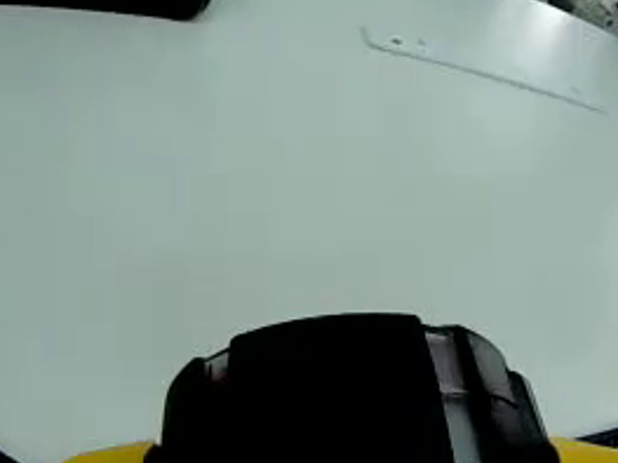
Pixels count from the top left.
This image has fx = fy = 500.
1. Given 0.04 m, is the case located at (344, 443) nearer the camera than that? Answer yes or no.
No.
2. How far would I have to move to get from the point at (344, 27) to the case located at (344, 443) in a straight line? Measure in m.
Approximately 0.461 m.
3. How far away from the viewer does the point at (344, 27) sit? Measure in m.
Approximately 0.468 m.
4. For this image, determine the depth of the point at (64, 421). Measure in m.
Approximately 0.144 m.
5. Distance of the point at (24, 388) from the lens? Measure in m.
Approximately 0.148 m.
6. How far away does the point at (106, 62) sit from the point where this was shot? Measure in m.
Approximately 0.321 m.
